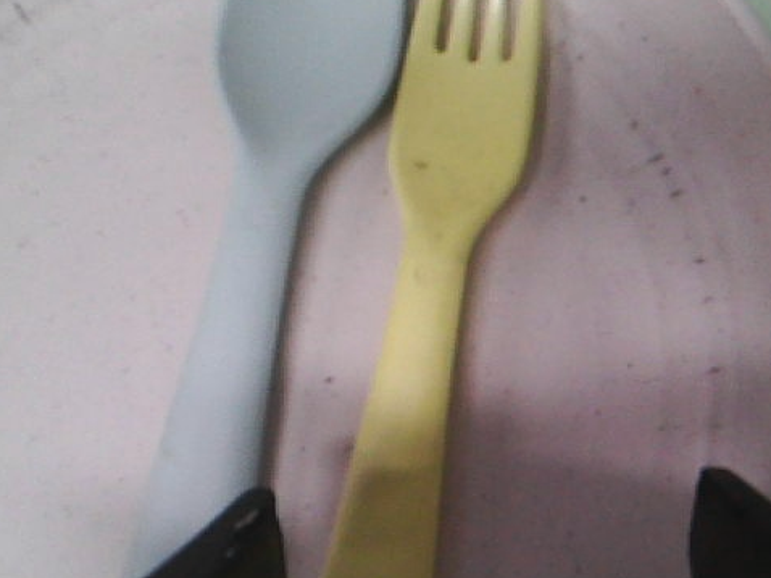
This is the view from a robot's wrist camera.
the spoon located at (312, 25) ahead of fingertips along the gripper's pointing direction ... 6 centimeters
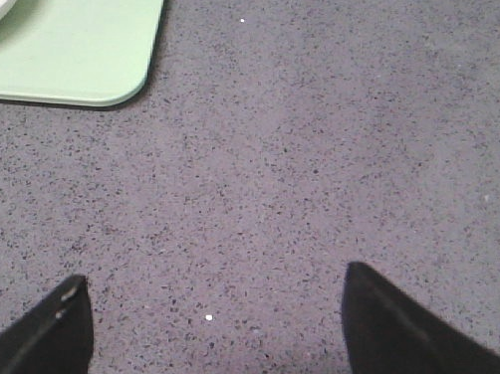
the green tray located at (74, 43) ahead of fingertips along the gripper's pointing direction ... 32 centimeters
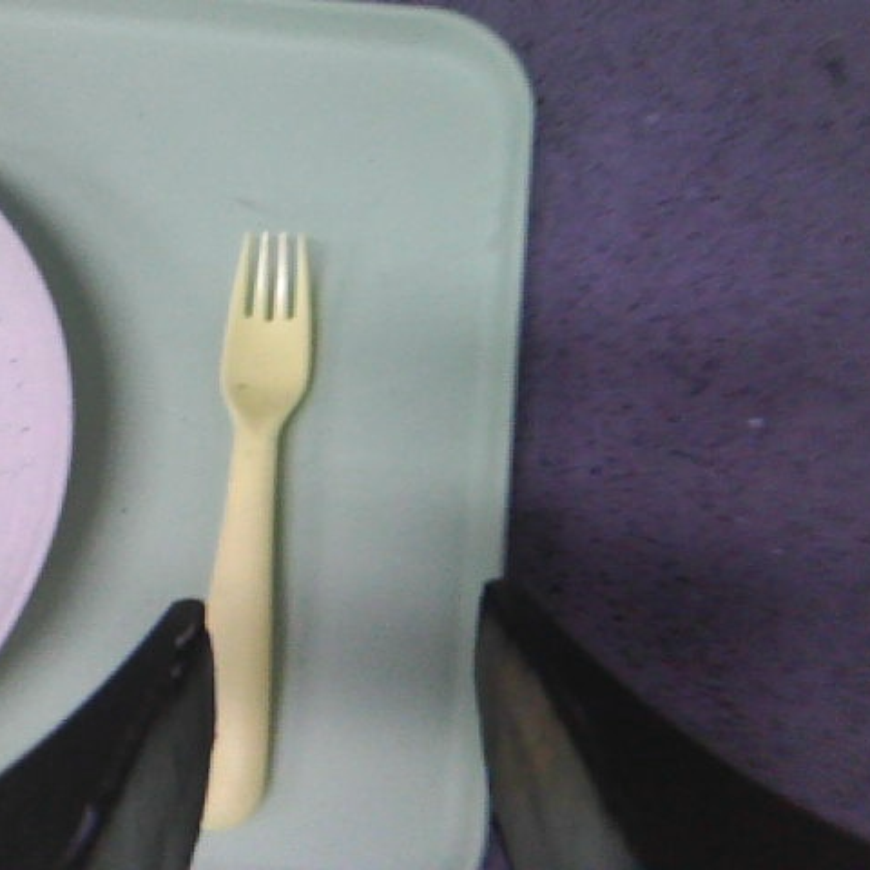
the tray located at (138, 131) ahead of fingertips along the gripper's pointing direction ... 19 centimeters
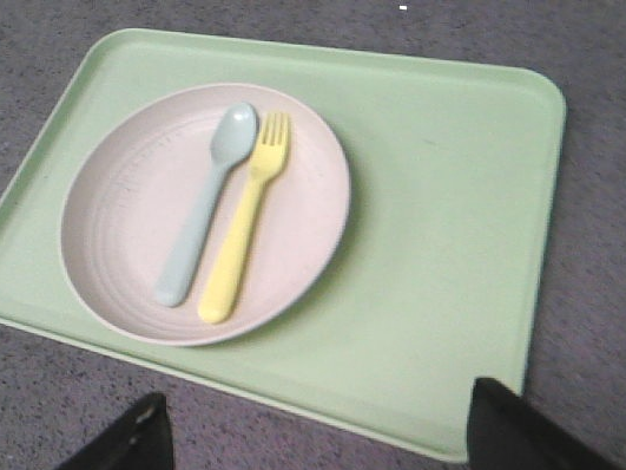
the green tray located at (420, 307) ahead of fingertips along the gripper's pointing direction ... 22 centimeters
